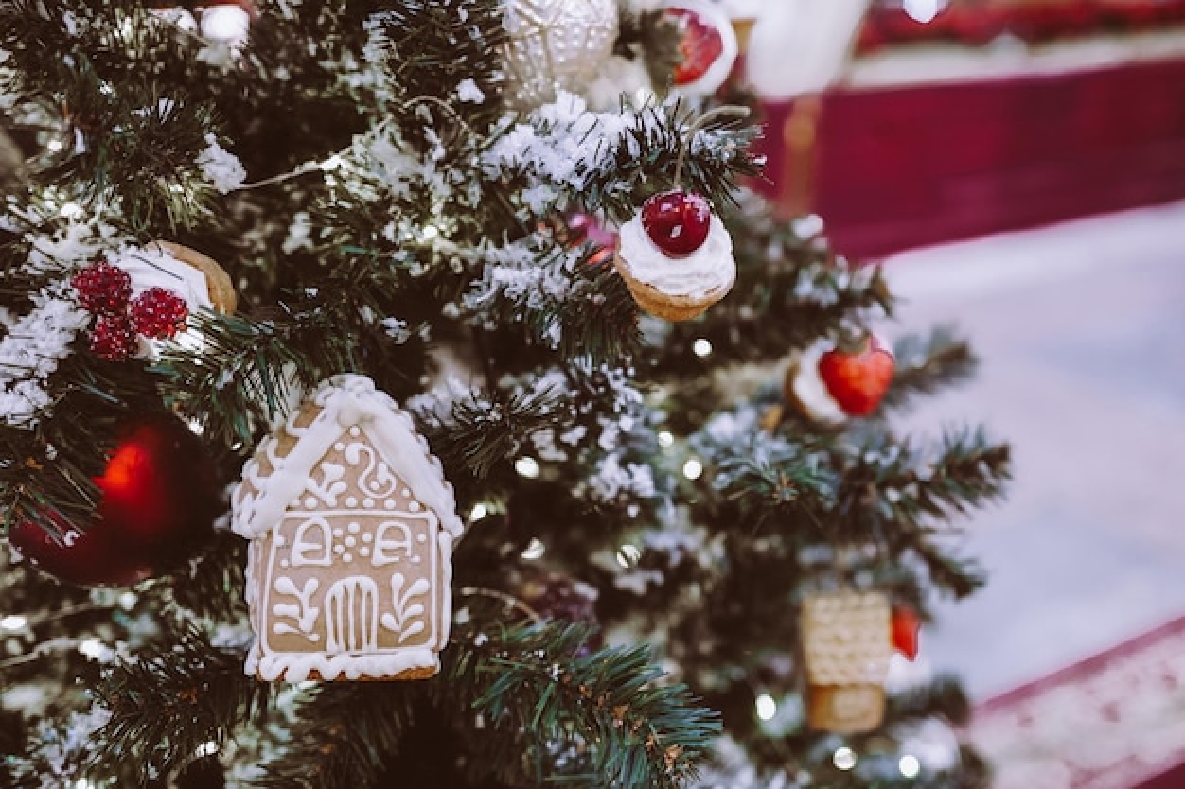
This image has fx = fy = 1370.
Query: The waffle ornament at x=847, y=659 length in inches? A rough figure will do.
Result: 3
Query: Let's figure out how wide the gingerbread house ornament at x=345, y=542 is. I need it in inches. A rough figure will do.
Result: 3
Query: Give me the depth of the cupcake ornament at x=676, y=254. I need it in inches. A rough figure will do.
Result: 19
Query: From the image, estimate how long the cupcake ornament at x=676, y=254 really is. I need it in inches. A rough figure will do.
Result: 3
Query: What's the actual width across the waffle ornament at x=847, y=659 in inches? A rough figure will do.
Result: 2
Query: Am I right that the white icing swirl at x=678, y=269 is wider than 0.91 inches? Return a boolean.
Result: True
